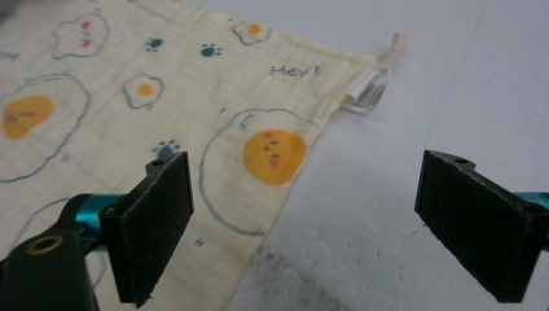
The straight-line distance between the cloth located at (141, 80) and the small white tag located at (363, 96) is 15.2 cm.
The estimated width of the small white tag located at (363, 96) is 1.9 cm.
The distance between the lens and the cloth located at (141, 80) is 19.8 cm.
